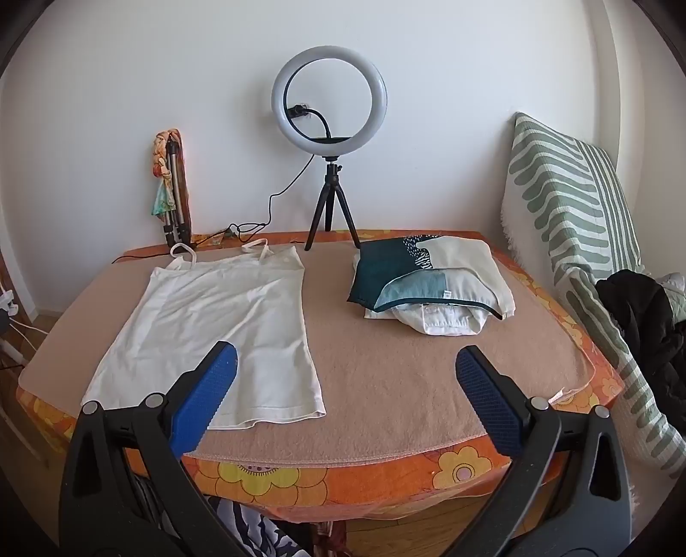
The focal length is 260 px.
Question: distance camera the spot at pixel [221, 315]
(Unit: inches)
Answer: About 16 inches.

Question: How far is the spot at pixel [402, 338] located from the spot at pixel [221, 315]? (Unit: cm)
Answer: About 29 centimeters.

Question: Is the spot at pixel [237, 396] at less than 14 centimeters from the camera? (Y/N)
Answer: N.

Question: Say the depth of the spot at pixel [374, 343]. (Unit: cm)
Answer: About 37 centimeters.

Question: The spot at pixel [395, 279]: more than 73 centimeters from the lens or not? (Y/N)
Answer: N.

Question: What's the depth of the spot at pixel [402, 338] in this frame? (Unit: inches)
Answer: About 15 inches.

